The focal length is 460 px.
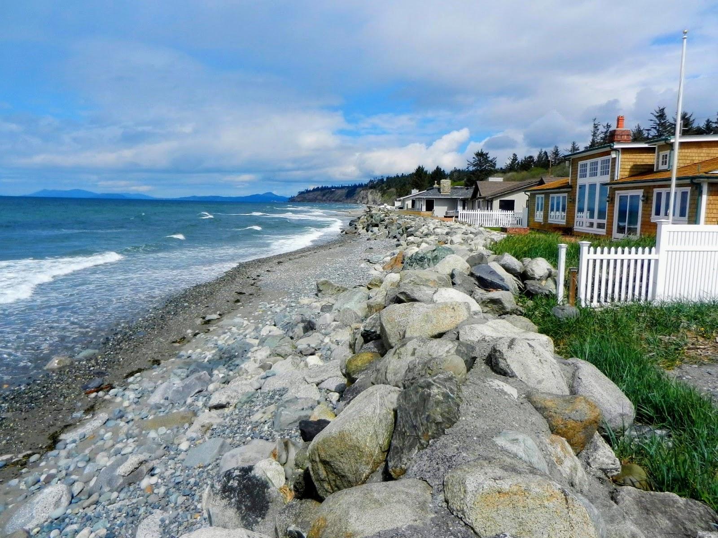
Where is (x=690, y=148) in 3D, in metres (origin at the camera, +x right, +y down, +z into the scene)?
(13.44, -4.88, 18.45)

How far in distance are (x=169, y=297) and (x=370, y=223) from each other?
109 feet

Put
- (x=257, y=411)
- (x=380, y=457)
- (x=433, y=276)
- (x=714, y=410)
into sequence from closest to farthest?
(x=380, y=457), (x=714, y=410), (x=257, y=411), (x=433, y=276)

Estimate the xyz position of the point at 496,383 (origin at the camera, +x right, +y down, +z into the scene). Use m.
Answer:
(1.33, 1.12, 4.43)

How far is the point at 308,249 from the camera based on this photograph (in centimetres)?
3145

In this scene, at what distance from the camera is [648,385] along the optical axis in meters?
5.07

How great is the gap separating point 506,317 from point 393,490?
4982mm

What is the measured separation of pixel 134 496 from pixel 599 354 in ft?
19.5

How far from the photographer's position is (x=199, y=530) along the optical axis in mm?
3408

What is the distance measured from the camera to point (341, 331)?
32.2ft

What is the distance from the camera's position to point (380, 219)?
160 feet

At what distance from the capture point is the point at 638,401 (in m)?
4.90

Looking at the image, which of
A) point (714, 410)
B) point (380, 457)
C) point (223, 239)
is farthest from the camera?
point (223, 239)

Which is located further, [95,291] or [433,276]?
[95,291]

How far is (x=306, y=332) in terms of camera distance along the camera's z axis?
1075 centimetres

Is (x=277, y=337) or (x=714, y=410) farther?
(x=277, y=337)

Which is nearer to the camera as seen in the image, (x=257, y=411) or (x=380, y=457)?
(x=380, y=457)

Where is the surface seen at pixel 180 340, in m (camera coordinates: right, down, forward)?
(-4.58, 1.84, 11.70)

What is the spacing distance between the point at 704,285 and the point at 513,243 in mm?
5370

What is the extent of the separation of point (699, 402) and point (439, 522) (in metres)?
3.41

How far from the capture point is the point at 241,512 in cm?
407

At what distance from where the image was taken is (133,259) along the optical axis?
25875 mm

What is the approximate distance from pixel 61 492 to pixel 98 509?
64 cm
